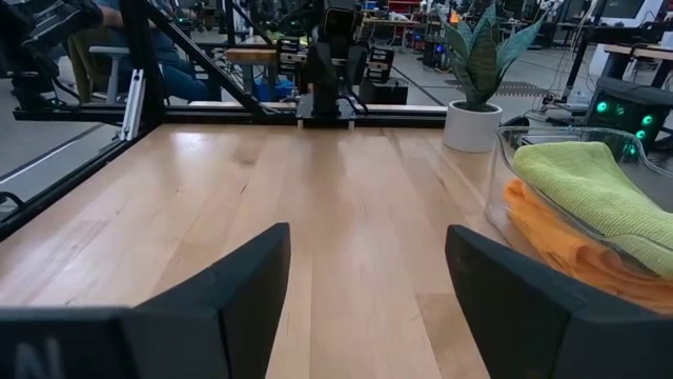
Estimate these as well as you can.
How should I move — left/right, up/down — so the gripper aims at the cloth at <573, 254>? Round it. Right by 19 cm, down by 10 cm
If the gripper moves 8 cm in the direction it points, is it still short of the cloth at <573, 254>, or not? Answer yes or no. Yes
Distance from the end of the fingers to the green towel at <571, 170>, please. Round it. 32 cm
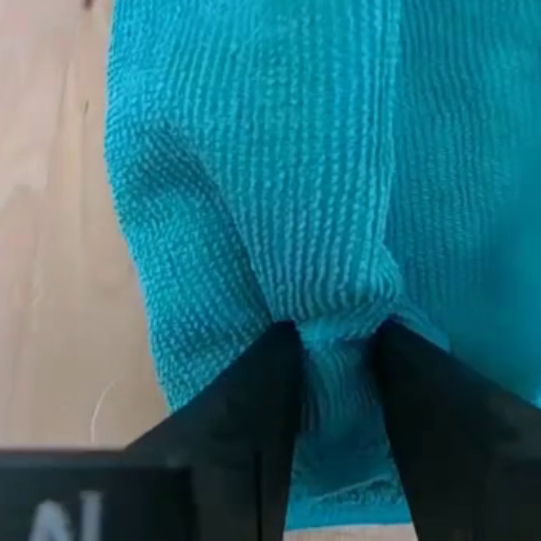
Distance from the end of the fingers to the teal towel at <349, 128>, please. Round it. 5 cm
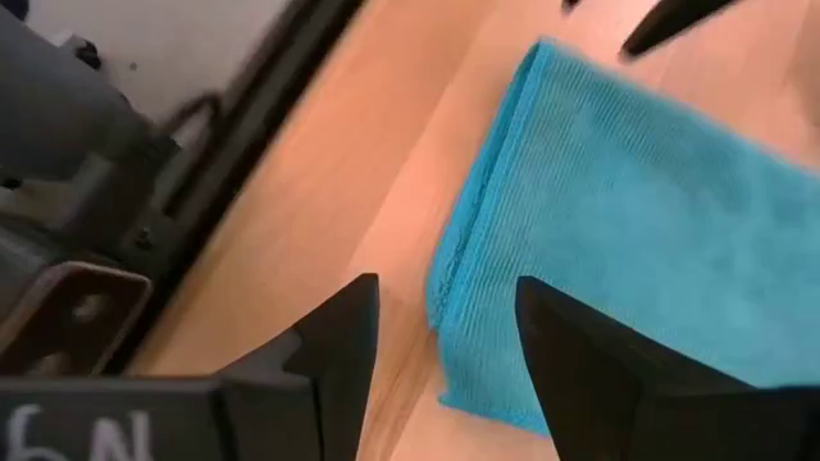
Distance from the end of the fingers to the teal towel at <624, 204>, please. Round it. 11 cm
